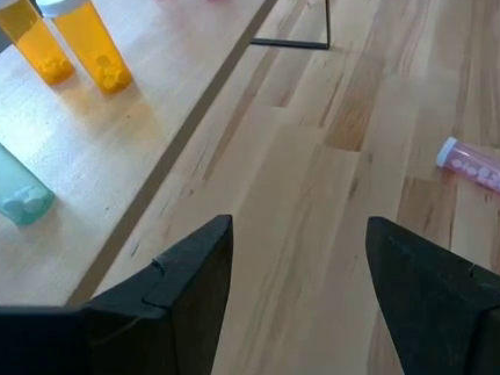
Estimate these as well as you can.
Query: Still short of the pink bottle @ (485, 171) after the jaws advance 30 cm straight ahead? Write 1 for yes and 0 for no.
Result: 0
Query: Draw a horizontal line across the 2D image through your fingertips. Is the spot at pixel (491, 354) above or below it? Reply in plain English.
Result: In the 2D image, the spot at pixel (491, 354) is below the fingertips.
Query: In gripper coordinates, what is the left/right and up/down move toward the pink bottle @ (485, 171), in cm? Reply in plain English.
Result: To center the pink bottle @ (485, 171) on the tool axis, the gripper moves 16.7 cm to the right and 5.3 cm down.
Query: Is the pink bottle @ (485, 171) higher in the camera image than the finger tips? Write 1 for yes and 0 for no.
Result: 1.
